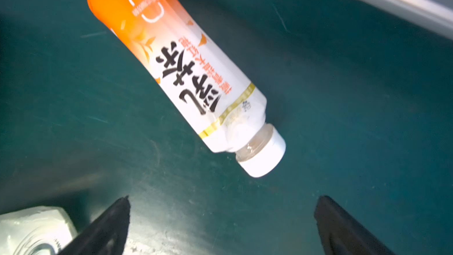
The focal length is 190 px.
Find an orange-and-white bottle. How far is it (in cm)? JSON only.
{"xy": [217, 98], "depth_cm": 13.6}
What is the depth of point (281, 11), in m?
0.20
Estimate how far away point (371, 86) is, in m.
0.20
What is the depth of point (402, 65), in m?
0.20
